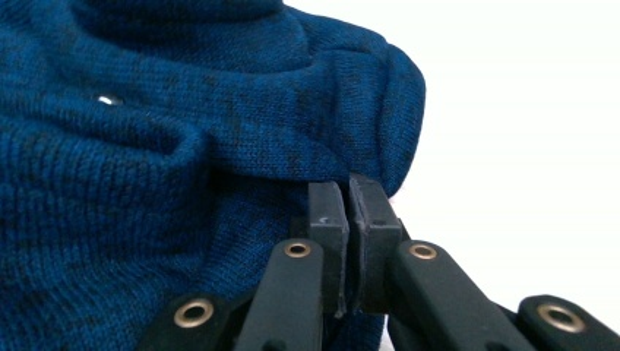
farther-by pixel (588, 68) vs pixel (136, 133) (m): 0.086
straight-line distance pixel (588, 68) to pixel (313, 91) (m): 0.168
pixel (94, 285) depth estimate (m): 0.082
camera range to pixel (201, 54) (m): 0.119
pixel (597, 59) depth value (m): 0.178
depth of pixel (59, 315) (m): 0.077
